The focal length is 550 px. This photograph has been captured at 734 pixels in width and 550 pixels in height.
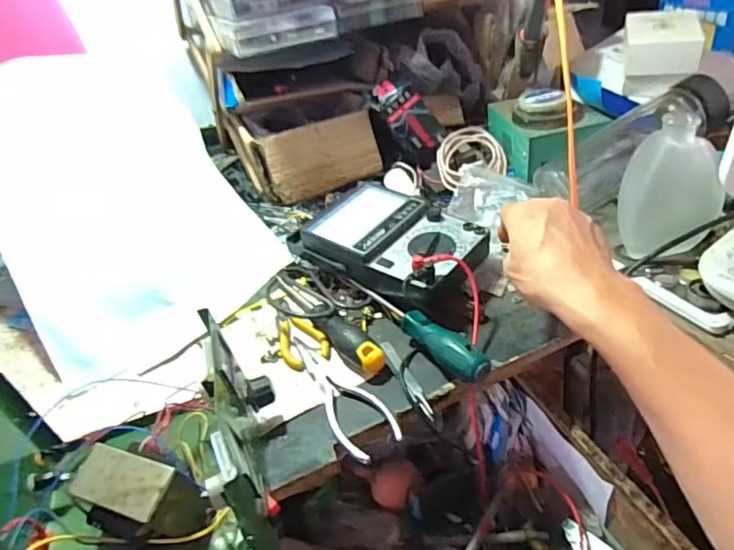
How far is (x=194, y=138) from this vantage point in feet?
2.171

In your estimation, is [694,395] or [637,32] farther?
[637,32]

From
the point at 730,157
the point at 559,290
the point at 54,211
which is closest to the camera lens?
the point at 559,290

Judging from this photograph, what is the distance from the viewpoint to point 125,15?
0.814m

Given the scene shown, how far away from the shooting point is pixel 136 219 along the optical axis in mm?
609

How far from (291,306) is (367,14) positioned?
1.141 ft

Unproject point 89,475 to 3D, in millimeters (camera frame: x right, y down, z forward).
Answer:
(-177, 128, 361)

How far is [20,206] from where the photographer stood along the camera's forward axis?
21.99 inches

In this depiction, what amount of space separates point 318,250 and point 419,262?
121 millimetres

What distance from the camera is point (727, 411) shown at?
30.6 cm

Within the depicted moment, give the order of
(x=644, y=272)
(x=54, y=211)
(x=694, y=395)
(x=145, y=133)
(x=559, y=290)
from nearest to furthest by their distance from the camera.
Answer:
(x=694, y=395)
(x=559, y=290)
(x=644, y=272)
(x=54, y=211)
(x=145, y=133)

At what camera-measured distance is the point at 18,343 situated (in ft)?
1.917

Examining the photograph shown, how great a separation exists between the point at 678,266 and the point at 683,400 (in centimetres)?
21.8

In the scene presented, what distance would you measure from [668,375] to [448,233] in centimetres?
26.0

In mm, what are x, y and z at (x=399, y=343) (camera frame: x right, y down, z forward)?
(30, 63, 505)

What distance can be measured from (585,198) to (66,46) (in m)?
0.735

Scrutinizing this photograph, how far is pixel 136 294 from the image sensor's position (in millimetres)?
584

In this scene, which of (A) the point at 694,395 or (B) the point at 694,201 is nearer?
(A) the point at 694,395

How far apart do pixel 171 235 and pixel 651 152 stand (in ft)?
1.628

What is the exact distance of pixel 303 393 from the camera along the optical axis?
0.474 m

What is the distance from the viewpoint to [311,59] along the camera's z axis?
0.708 m

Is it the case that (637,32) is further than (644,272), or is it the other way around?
(637,32)

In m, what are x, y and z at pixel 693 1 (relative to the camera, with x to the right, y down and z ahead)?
(0.494, -0.414, 0.812)
